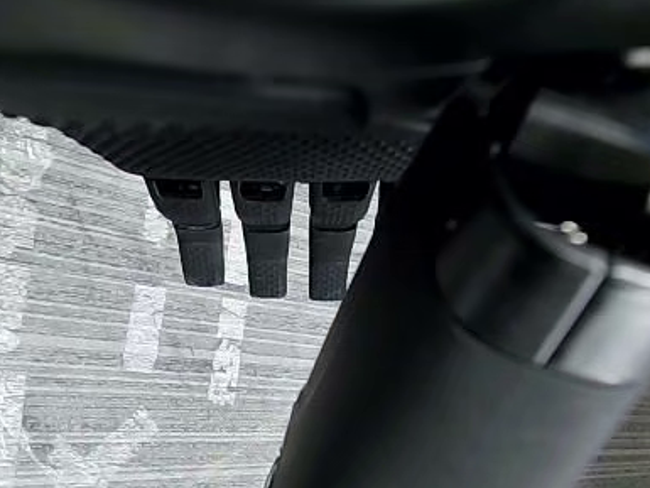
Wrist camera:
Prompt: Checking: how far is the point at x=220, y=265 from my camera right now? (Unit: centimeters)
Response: approx. 16.8 centimetres

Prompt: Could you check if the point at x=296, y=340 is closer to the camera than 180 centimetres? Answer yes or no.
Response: yes

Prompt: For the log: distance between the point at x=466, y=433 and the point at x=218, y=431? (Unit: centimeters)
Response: approx. 66.7 centimetres

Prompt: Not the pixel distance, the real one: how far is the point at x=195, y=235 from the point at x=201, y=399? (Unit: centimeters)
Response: approx. 55.7 centimetres

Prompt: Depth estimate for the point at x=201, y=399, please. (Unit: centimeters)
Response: approx. 64.6 centimetres

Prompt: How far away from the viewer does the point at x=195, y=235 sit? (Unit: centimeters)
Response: approx. 14.5 centimetres

